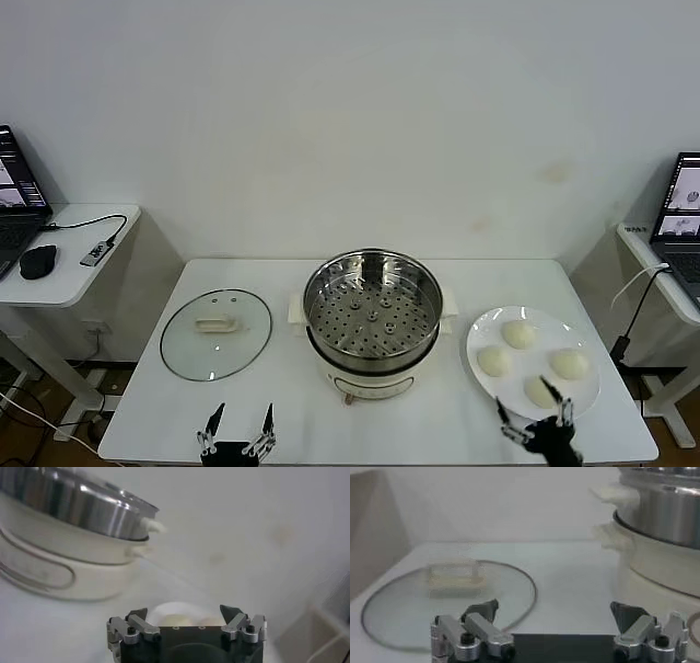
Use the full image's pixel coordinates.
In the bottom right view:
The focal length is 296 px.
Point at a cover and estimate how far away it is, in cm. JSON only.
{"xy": [450, 599], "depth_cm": 49.9}
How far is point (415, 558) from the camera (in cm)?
66.2
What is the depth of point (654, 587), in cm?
34.8
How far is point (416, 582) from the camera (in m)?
0.553
